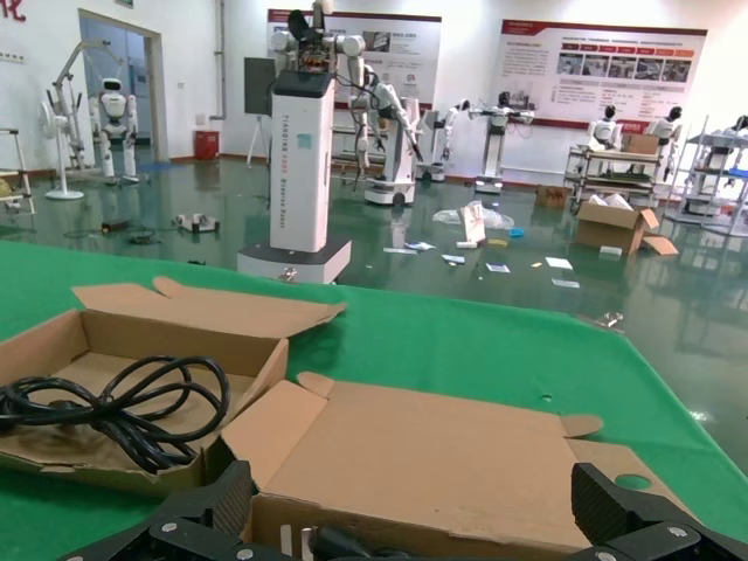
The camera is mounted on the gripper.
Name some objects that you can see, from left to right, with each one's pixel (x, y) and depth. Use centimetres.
- metal cart: [22, 191]; 416.3 cm
- white standing fan: [53, 125]; 478.5 cm
- open cardboard box: [119, 325]; 51.3 cm
- white humanoid robot: [120, 111]; 536.7 cm
- coiled black cable: [153, 449]; 34.4 cm
- red box: [207, 143]; 679.3 cm
- white humanoid robot: [310, 60]; 251.0 cm
- white humanoid robot: [396, 185]; 561.1 cm
- red and white poster: [402, 50]; 655.1 cm
- open cardboard box: [422, 475]; 33.9 cm
- white humanoid robot: [435, 138]; 680.2 cm
- white humanoid robot: [490, 181]; 675.1 cm
- clear plastic bag: [492, 219]; 485.9 cm
- red and white poster: [568, 74]; 626.6 cm
- metal cart: [584, 182]; 588.7 cm
- white humanoid robot: [605, 132]; 604.6 cm
- open cardboard box: [625, 229]; 428.2 cm
- white humanoid robot: [669, 129]; 569.6 cm

